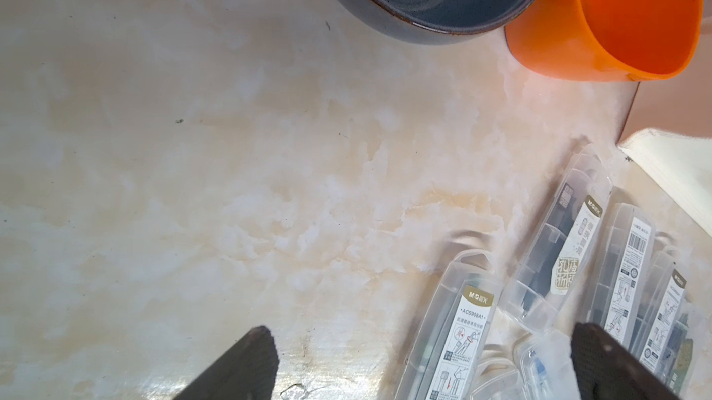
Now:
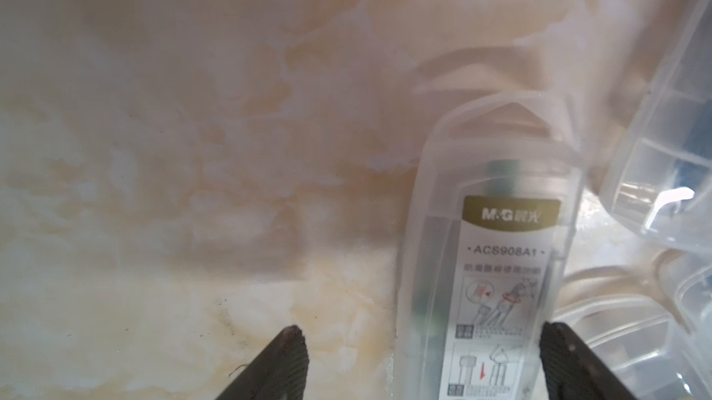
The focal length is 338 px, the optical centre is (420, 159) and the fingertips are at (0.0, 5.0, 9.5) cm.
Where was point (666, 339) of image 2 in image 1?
[517, 382]
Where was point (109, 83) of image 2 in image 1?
[330, 196]
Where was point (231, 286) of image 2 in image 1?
[322, 319]
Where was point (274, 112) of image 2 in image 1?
[391, 231]
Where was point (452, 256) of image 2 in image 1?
[454, 311]
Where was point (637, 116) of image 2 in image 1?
[515, 272]
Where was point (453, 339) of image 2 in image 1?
[442, 359]
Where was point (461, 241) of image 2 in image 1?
[459, 305]
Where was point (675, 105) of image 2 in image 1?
[526, 271]
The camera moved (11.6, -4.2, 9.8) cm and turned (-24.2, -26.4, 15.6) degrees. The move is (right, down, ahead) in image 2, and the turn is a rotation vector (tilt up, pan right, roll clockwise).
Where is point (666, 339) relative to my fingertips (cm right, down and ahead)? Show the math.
Same point in image 1: (517, 382)
Lens distortion: small, but non-square pixels can throw off triangulation
Estimated depth ~ 11.3 cm
Right of the camera ~ 8.3 cm
Down from the camera ~ 5.7 cm
Offset = (right, down, depth) - fingertips = (8.3, 5.7, 11.3) - (0.0, 5.0, 9.5) = (8.3, 0.7, 1.8) cm
Between the fingers? no
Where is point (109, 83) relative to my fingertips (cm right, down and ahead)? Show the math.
Same point in image 1: (330, 196)
Lens distortion: small
Without the rotation = (330, 196) rotated by (24.2, 26.4, -15.6) degrees = (482, 51)
Parallax in x = 482 - 109 = 373 px
Pixels from centre = 482 - 420 = 62 px
Depth = (focal length * move right - pixels from centre * move ahead) / parallax = (338 * 11.6 - 62 * 9.8) / 373 = (3920.8 - 607.6) / 373 = 3313.2 / 373 = 8.9 cm
Right of the camera = (x - centre x) * depth / focal length = (109 - 420) * 8.9 / 338 = -8.2 cm
Down from the camera = (y - centre y) * depth / focal length = (83 - 159) * 8.9 / 338 = -2.0 cm
Offset = (right, down, depth) - fingertips = (-8.2, -2.0, 8.9) - (0.0, 5.0, 9.5) = (-8.2, -7.0, -0.6) cm
Between the fingers? no
